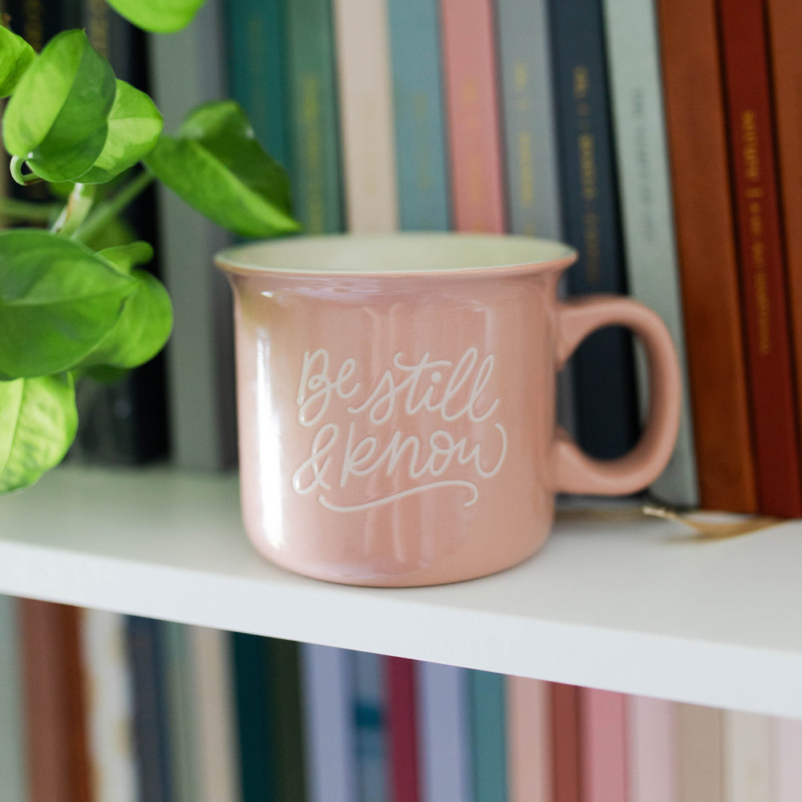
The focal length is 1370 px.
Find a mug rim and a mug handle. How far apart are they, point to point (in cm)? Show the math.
Mug rim: pixel (394, 253), depth: about 40.5 cm
Mug handle: pixel (659, 400), depth: about 37.1 cm
Gap in the image plane: about 8.4 cm
Depth gap = 40.5 - 37.1 = 3.4 cm
Total distance = sqrt(gap in the image plane^2 + depth gap^2) = sqrt(8.4^2 + 3.4^2) = 9.1 cm
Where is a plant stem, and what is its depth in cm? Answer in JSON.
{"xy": [112, 207], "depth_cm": 39.6}
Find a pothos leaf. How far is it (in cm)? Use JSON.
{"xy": [224, 172], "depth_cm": 35.5}
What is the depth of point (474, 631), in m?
0.328
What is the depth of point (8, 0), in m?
0.424
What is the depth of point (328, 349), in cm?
33.4
